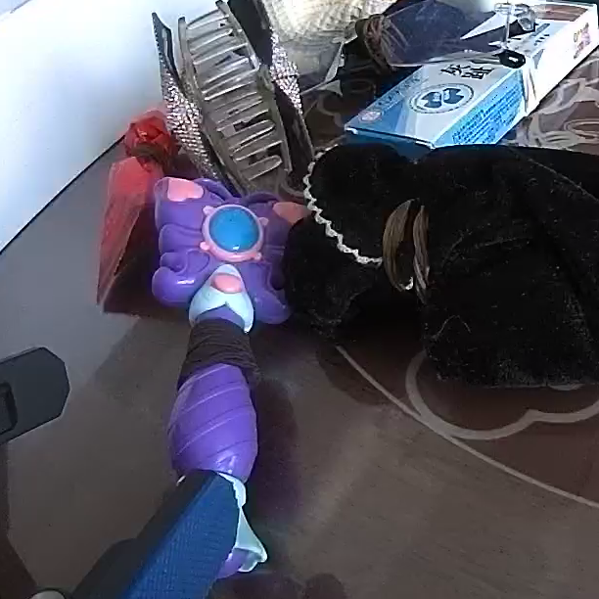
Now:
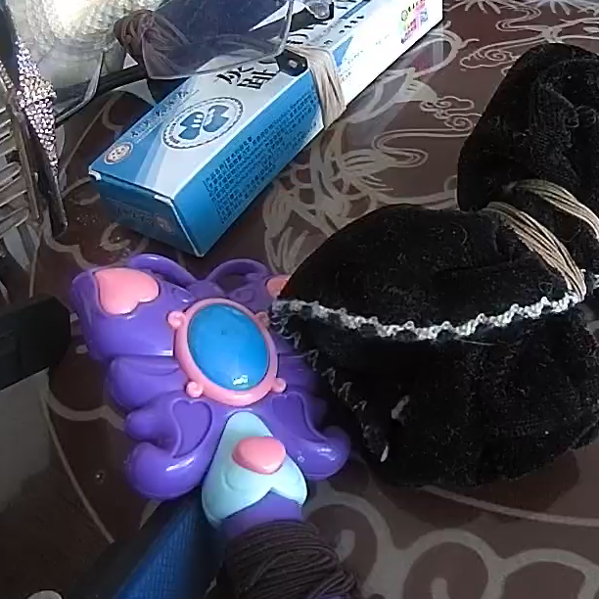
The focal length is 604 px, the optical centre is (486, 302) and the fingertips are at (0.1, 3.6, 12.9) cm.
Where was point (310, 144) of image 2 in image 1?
[516, 125]
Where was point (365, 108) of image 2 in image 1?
[553, 104]
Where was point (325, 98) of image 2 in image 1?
[527, 92]
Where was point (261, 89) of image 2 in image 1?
[484, 79]
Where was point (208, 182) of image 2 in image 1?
[455, 137]
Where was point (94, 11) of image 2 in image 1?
[323, 15]
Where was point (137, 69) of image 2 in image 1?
[369, 62]
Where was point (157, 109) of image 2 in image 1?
[396, 88]
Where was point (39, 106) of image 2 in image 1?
[289, 80]
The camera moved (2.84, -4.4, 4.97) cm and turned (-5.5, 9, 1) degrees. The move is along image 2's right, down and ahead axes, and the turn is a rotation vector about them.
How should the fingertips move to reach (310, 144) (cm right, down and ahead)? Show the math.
Same point in image 1: (516, 125)
Lens distortion: too large to triangulate
Depth by eye ≈ 18.0 cm
Right of the camera ≈ -5.5 cm
Down from the camera ≈ -5.0 cm
Offset = (right, down, depth) − fingertips = (-5.5, -5.0, 18.0) − (0.1, 3.6, 12.9) = (-5.6, -8.6, 5.1) cm
Between the fingers? no
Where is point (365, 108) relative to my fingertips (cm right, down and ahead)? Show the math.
Same point in image 1: (553, 104)
Lens distortion: too large to triangulate
Depth by eye ≈ 19.0 cm
Right of the camera ≈ -4.0 cm
Down from the camera ≈ -6.4 cm
Offset = (right, down, depth) − fingertips = (-4.0, -6.4, 19.0) − (0.1, 3.6, 12.9) = (-4.1, -10.0, 6.1) cm
Between the fingers? no
